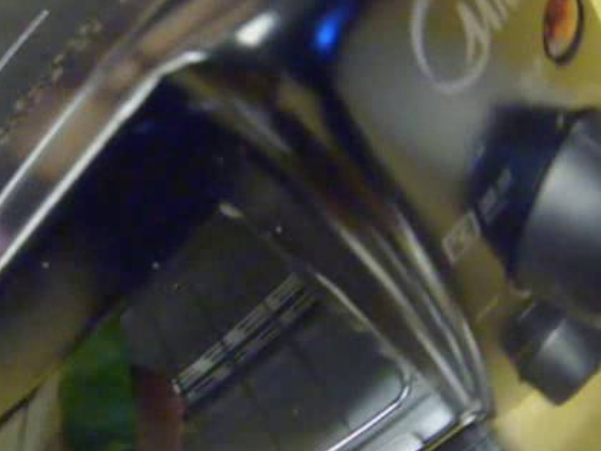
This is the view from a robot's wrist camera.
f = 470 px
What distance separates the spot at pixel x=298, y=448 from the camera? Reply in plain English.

Around 17.3 centimeters.

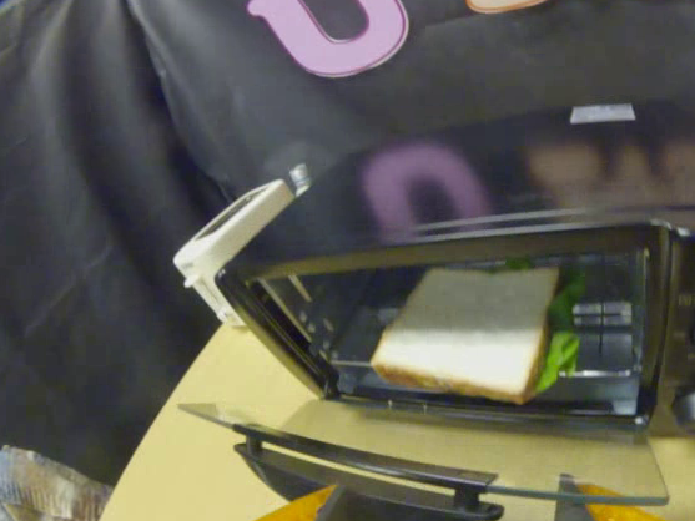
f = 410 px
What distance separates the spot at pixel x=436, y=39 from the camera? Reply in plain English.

Around 54.3 centimeters.

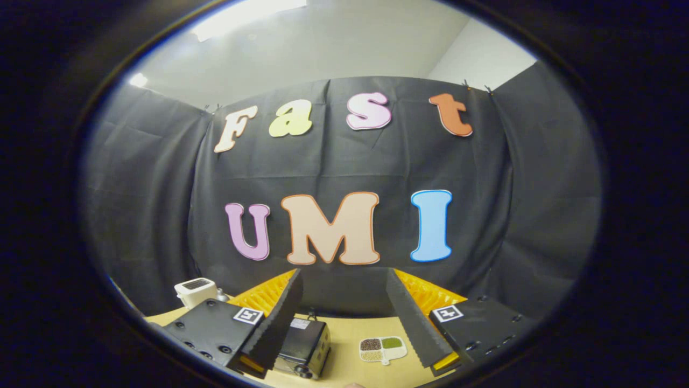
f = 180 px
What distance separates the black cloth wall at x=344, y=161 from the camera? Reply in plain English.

Around 67.4 centimeters.

